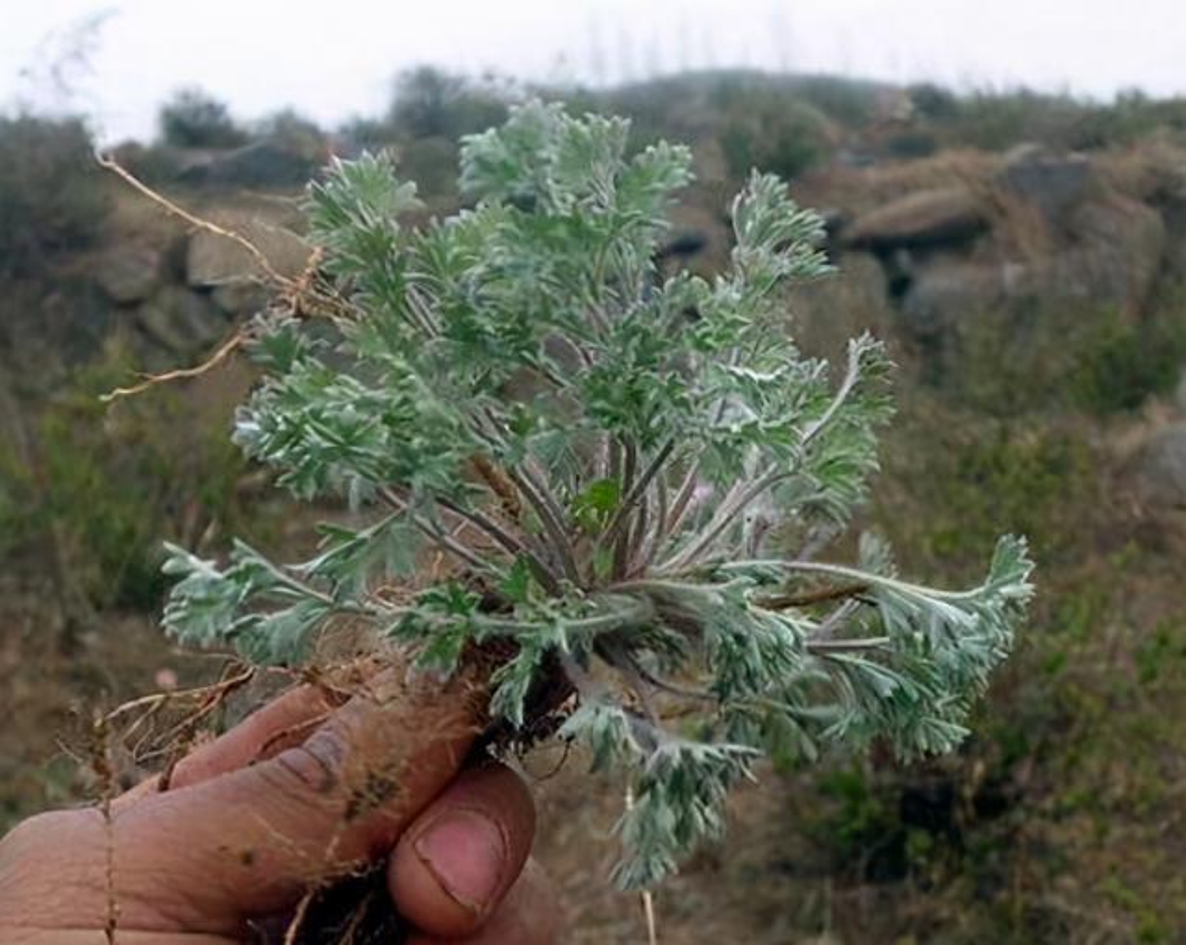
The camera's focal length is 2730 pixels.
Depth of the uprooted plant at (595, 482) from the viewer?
From the viewpoint of this photo, the uprooted plant at (595, 482) is 18.6 inches away.
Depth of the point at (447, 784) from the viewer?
From the viewpoint of this photo, the point at (447, 784) is 19.5 inches away.
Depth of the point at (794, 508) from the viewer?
From the viewpoint of this photo, the point at (794, 508) is 19.1 inches away.
